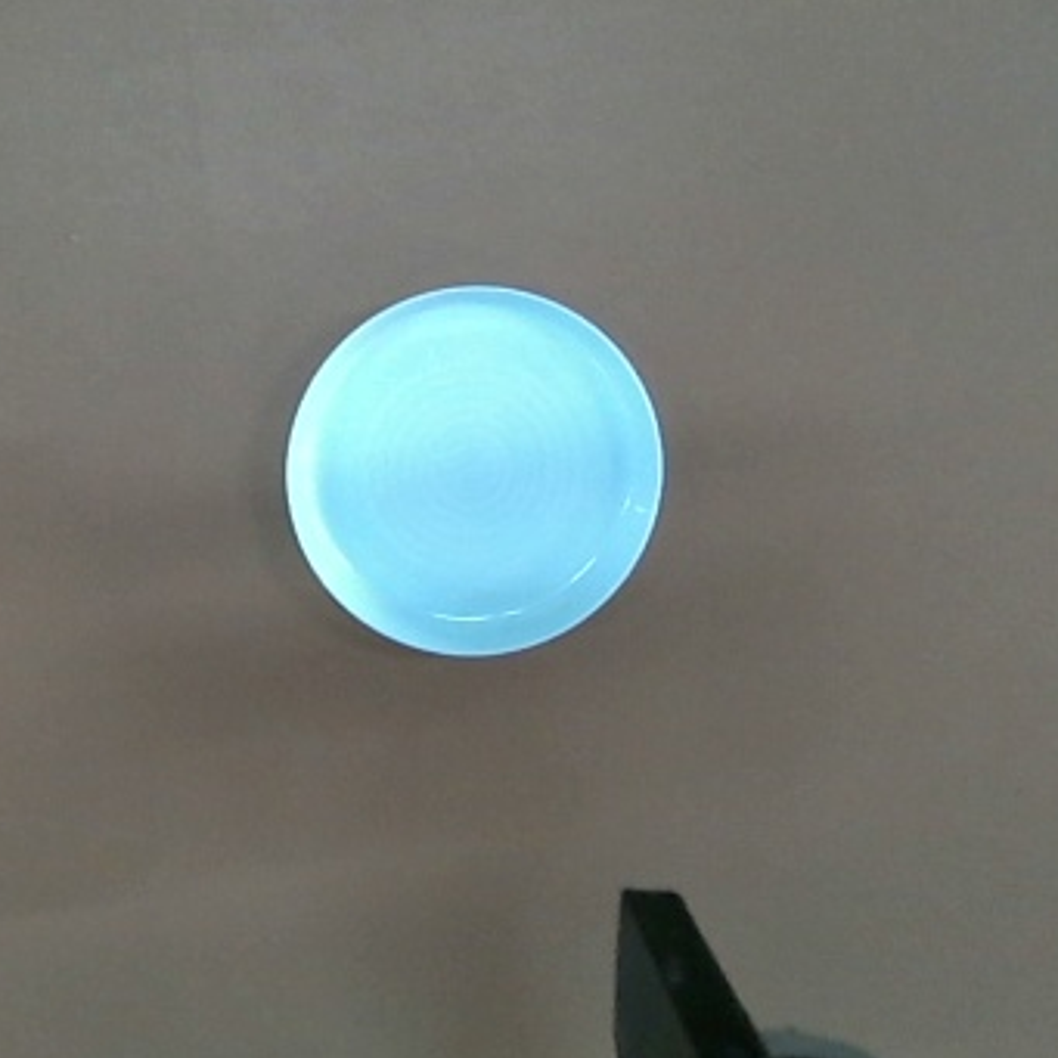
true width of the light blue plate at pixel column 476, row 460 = 18.3 cm
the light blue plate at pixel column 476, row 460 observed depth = 59.7 cm
